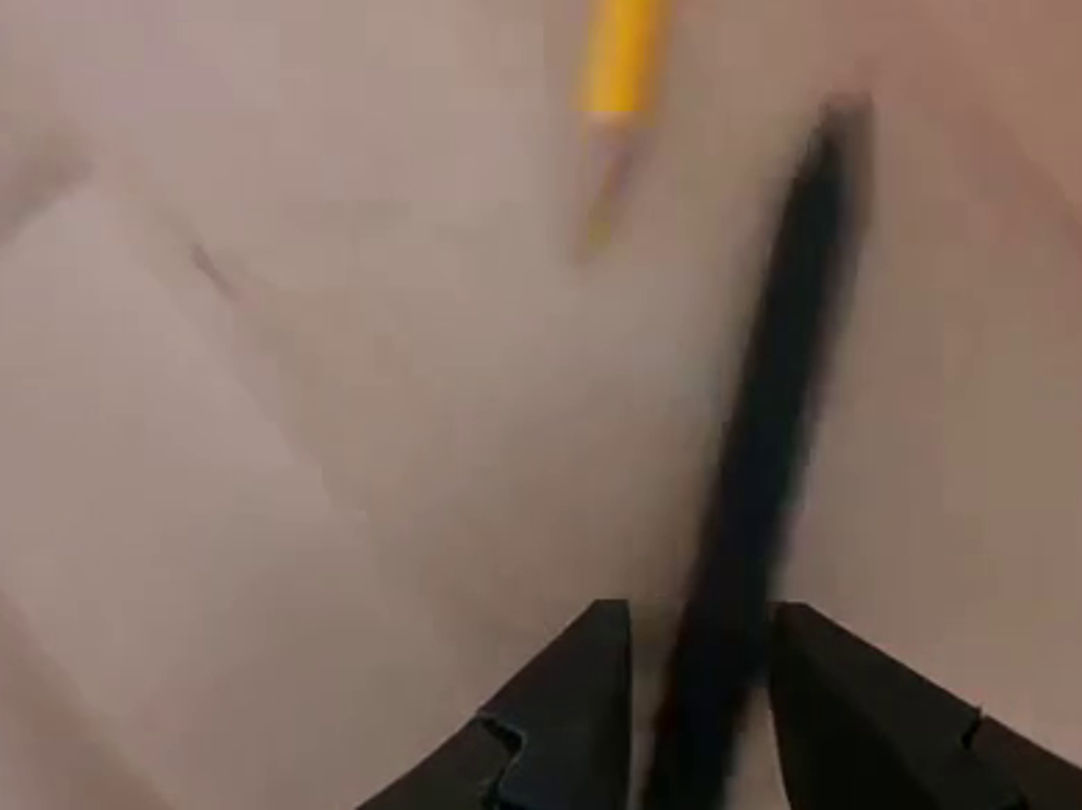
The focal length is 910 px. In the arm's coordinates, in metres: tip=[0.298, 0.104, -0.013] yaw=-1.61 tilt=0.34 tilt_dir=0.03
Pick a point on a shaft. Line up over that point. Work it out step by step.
Shaft: at (714, 617)
Spot straight below the gripper: (715, 636)
Error right in the picture: about 0.000 m
Error up in the picture: about 0.002 m
Picture right, in the arm's axes = (cos(yaw), sin(yaw)) = (cos(-1.61), sin(-1.61)) = (-0.039, -0.999)
Picture up, in the arm's axes = (-sin(yaw), cos(yaw)) = (0.999, -0.039)
Move = error right * picture right + error up * picture up = 0.000 * (-0.039, -0.999) + 0.002 * (0.999, -0.039) = (0.002, 0.000) m
Target = tip + move = (0.298, 0.104) + (0.002, 0.000) = (0.300, 0.104) m
Distance to move = sqrt(0.002^2 + 0.000^2) = 0.002 m
Lined up already (within 0.02 m)? 0.002 < 0.02, so yes
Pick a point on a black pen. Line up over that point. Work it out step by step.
Black pen: at (758, 395)
Spot straight below the gripper: (715, 636)
Error right in the picture: about 0.005 m
Error up in the picture: about 0.029 m
Picture right, in the arm's axes = (cos(yaw), sin(yaw)) = (cos(-1.61), sin(-1.61)) = (-0.039, -0.999)
Picture up, in the arm's axes = (-sin(yaw), cos(yaw)) = (0.999, -0.039)
Move = error right * picture right + error up * picture up = 0.005 * (-0.039, -0.999) + 0.029 * (0.999, -0.039) = (0.029, -0.006) m
Target = tip + move = (0.298, 0.104) + (0.029, -0.006) = (0.327, 0.098) m
Distance to move = sqrt(0.029^2 + (-0.006)^2) = 0.030 m
Lined up already (within 0.02 m)? 0.030 >= 0.02, so no
